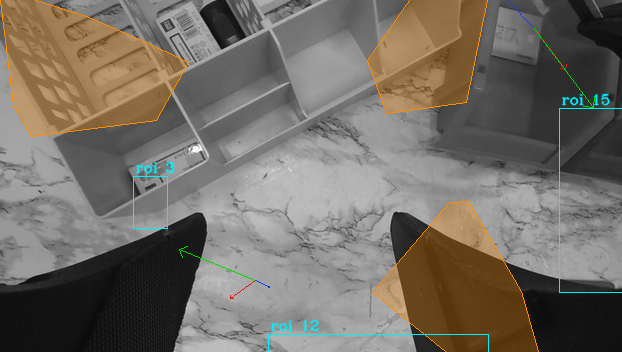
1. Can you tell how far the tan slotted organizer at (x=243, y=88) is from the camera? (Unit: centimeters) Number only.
29.4
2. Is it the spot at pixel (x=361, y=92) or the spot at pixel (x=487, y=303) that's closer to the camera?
spot at pixel (x=487, y=303)
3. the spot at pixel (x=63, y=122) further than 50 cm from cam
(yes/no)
No
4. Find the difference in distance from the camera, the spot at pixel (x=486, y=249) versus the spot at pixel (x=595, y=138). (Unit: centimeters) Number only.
4.6
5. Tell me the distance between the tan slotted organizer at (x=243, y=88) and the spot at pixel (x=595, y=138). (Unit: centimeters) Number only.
31.6
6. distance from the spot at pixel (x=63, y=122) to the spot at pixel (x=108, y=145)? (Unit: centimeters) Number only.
3.7
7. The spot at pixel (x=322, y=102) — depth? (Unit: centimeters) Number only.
28.5
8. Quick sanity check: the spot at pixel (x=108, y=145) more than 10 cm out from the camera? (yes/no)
Yes
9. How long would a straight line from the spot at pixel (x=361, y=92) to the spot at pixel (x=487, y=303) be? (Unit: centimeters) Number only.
23.1
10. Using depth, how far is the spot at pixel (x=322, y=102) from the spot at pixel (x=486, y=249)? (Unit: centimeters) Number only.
22.1
